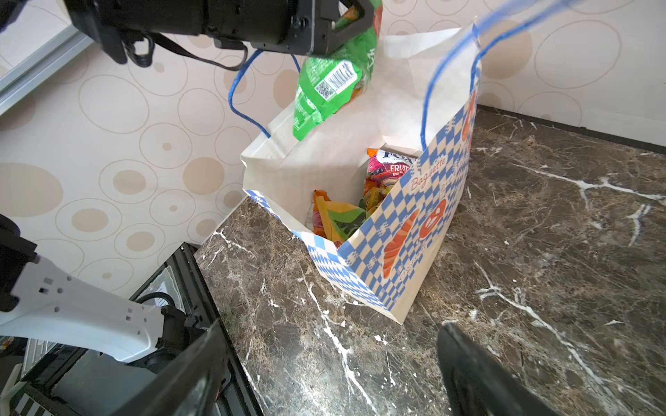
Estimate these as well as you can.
the bag @ <378, 266> left-right relation to gripper:
right
TCP correction for the green packet:
right 0.4 cm, up 8.8 cm
estimated depth of the green packet:
20.3 cm
